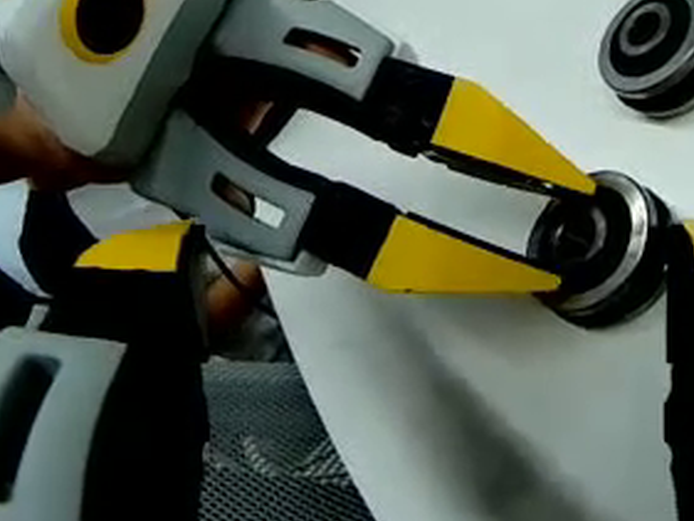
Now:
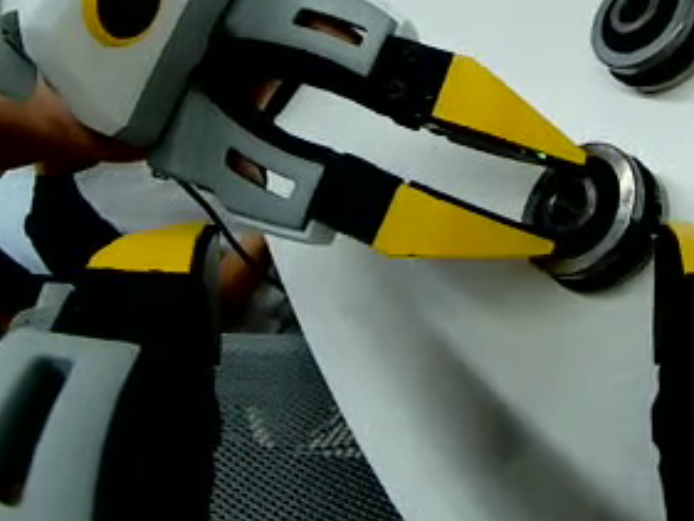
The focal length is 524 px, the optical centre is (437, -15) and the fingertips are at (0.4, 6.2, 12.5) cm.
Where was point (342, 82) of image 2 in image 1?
[336, 106]
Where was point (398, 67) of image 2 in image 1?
[395, 91]
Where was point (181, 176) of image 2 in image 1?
[166, 200]
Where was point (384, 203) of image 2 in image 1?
[379, 235]
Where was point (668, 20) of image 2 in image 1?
[679, 43]
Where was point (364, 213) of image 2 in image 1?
[358, 245]
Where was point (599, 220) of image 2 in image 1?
[608, 253]
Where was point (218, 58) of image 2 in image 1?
[205, 77]
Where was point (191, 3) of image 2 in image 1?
[177, 19]
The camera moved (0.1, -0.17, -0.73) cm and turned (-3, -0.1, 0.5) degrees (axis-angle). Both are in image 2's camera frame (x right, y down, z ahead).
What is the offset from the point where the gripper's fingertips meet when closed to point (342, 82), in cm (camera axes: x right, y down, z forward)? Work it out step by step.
Match in image 1: (336, 106)
Lens distortion: small
With the camera's turn undone = (336, 106) rotated by (3, 0.1, -0.5) degrees = (339, 78)
Disparity in y = 78 - 82 = -4 px, too small to triangulate
Depth by eye ≈ 16.0 cm
Right of the camera = (x - centre x) · depth / focal length = (342 - 437) · 16.0 / 524 = -2.9 cm
Down from the camera = (y - centre y) · depth / focal length = (82 - (-15)) · 16.0 / 524 = 3.0 cm
Offset = (right, down, depth) - fingertips = (-2.9, 3.0, 16.0) - (0.4, 6.2, 12.5) = (-3.3, -3.2, 3.5) cm
Is that point where the fingertips would close? no
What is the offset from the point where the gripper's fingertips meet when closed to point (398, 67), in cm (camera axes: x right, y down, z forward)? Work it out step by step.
Match in image 1: (395, 91)
Lens distortion: small
With the camera's turn undone = (395, 91) rotated by (3, 0.1, -0.5) degrees = (397, 63)
Disparity in y = 63 - 67 = -4 px, too small to triangulate
Depth by eye ≈ 15.2 cm
Right of the camera = (x - centre x) · depth / focal length = (398 - 437) · 15.2 / 524 = -1.1 cm
Down from the camera = (y - centre y) · depth / focal length = (67 - (-15)) · 15.2 / 524 = 2.4 cm
Offset = (right, down, depth) - fingertips = (-1.1, 2.4, 15.2) - (0.4, 6.2, 12.5) = (-1.5, -3.8, 2.7) cm
Is that point where the fingertips would close? no
